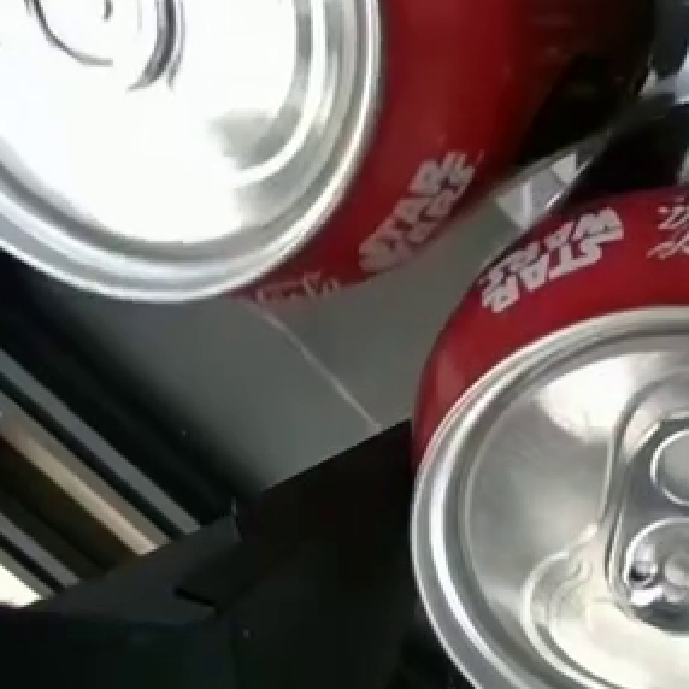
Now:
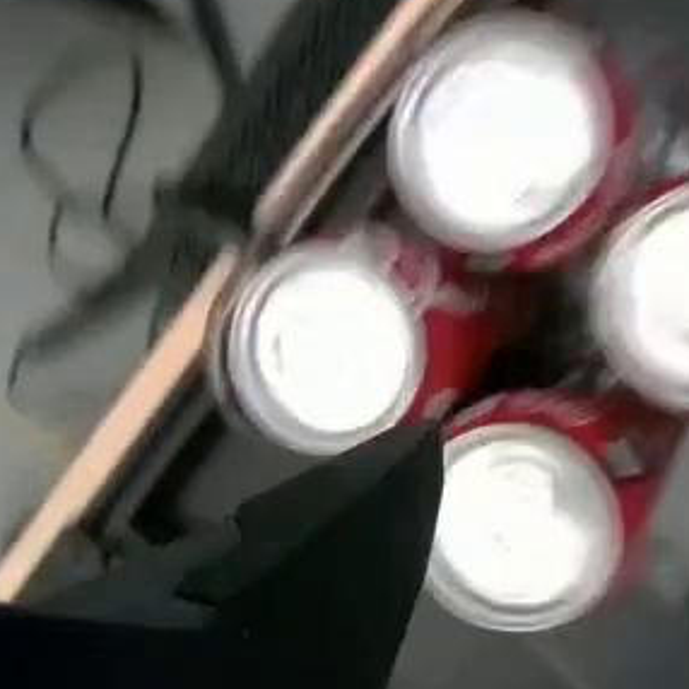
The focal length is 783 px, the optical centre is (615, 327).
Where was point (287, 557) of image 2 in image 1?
on the gripper
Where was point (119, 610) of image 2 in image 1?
on the gripper
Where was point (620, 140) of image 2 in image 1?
out of view
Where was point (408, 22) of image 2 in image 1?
out of view
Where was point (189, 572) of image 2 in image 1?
on the gripper
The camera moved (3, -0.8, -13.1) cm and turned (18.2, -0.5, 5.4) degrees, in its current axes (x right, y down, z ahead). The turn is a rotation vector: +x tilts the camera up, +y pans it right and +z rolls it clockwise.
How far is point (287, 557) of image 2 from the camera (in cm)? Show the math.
Match in image 1: it moves with the camera, so can't triangulate
Depth ≈ 6.7 cm
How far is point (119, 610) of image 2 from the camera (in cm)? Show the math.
Match in image 1: it moves with the camera, so can't triangulate
Depth ≈ 5.7 cm
